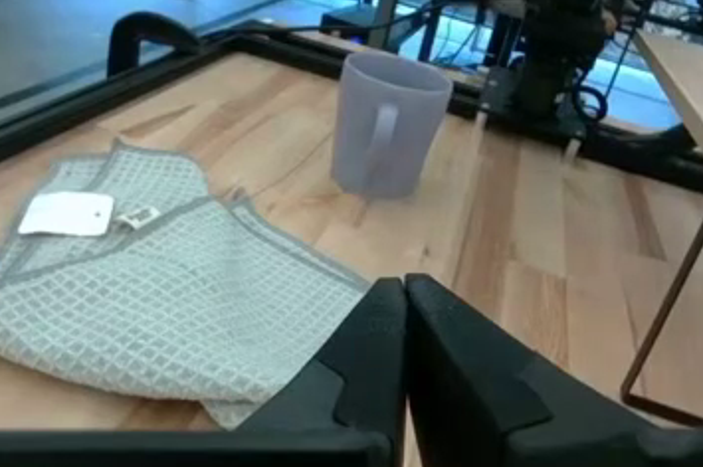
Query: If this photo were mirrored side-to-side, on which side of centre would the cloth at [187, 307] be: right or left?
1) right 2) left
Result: 1) right
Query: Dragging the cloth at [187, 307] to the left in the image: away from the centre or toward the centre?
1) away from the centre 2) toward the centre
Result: 1) away from the centre
